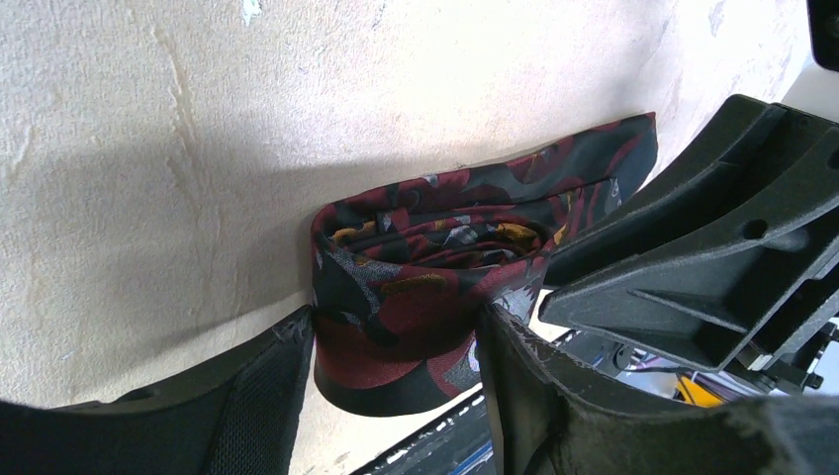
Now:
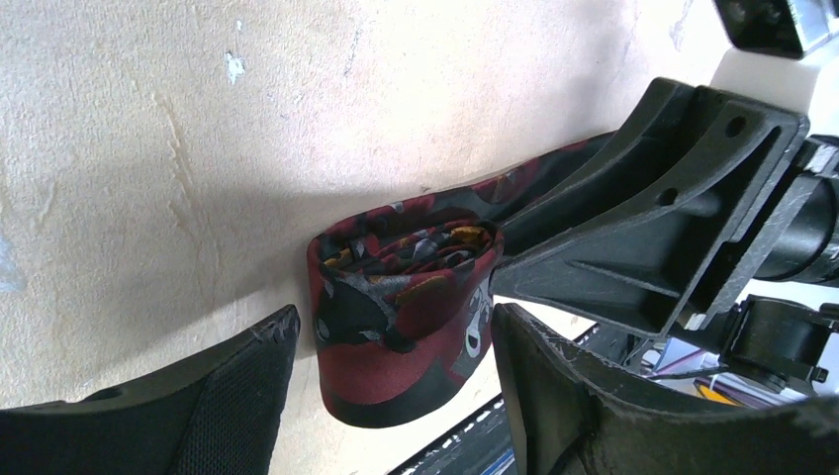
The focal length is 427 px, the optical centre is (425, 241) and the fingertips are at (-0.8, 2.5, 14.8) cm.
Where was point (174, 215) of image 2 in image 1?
[172, 174]
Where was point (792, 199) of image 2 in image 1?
out of view
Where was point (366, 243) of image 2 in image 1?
[394, 218]
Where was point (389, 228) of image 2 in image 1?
[421, 202]
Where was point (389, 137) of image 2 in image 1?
[414, 103]
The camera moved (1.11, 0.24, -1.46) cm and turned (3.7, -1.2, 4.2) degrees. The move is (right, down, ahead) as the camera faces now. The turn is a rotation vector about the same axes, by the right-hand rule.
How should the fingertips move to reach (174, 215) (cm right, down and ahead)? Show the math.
In image 1: (172, 174)
Lens distortion: small
Without the rotation = (172, 174) rotated by (-3.7, 1.2, -4.2) degrees = (182, 221)
Shift in x = 182 - 174 = 8 px, too small to triangulate
Depth by eye: about 13.4 cm
Right of the camera = (x - centre x) * depth / focal length = (174 - 425) * 13.4 / 427 = -7.9 cm
Down from the camera = (y - centre y) * depth / focal length = (215 - 241) * 13.4 / 427 = -0.8 cm
Offset = (right, down, depth) - fingertips = (-7.9, -0.8, 13.4) - (-0.8, 2.5, 14.8) = (-7.1, -3.3, -1.4) cm
Is that point where the fingertips would close? no
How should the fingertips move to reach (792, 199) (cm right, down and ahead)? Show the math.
In image 1: out of view, so can't triangulate
Depth by eye: about 15.9 cm
Right of the camera: about 13.9 cm
Down from the camera: about -1.6 cm
Offset = (right, down, depth) - fingertips = (13.9, -1.6, 15.9) - (-0.8, 2.5, 14.8) = (14.7, -4.1, 1.1) cm
Is that point where the fingertips would close? no
